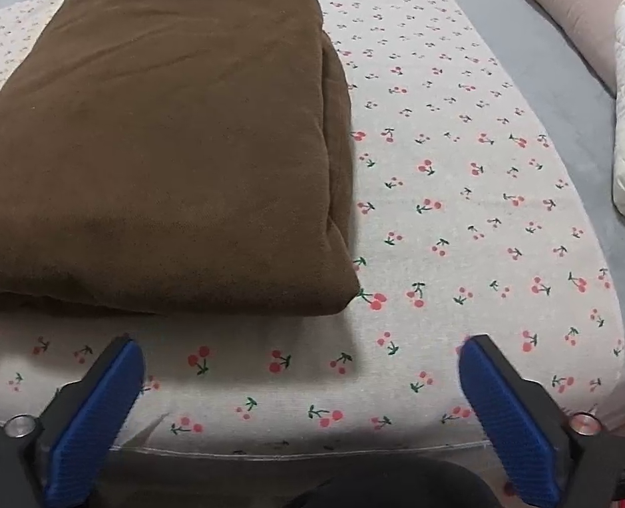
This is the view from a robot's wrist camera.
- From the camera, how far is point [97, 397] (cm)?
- 9 cm
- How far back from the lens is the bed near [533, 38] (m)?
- 0.48 m
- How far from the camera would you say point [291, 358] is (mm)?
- 233 mm
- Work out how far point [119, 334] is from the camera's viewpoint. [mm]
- 234 mm
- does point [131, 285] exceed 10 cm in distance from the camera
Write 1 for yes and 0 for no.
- 1
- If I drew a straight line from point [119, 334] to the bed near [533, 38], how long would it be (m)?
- 0.63 m
